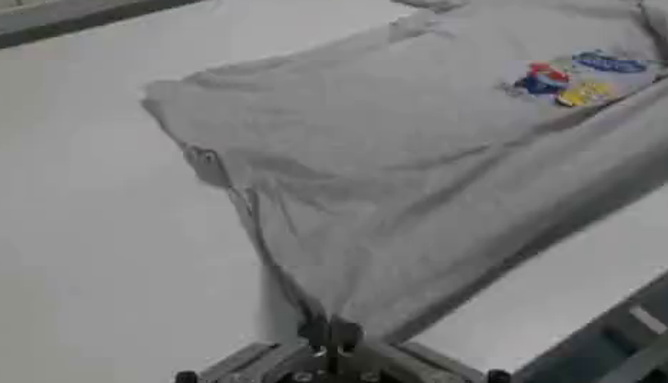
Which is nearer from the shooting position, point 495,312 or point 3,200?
point 495,312

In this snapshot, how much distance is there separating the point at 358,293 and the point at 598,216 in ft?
0.561

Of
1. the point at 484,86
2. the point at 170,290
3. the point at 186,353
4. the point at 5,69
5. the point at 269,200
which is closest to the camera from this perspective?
the point at 186,353

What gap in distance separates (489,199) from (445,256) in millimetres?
63

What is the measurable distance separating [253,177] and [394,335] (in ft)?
0.523

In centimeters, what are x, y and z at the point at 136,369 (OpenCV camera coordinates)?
(-10.1, 9.1, 23.0)

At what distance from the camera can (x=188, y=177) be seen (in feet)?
1.147

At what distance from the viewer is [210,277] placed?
0.276 metres

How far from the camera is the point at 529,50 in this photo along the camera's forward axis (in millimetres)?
494

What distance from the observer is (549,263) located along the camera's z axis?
0.928 ft

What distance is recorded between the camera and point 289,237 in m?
0.290

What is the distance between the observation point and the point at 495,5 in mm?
593

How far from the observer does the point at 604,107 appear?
0.402 metres

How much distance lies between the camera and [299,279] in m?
0.262

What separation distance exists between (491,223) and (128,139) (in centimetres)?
29.4

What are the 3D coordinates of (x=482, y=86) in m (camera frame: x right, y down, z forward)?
(0.133, -0.094, 0.441)

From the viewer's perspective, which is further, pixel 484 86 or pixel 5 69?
pixel 5 69
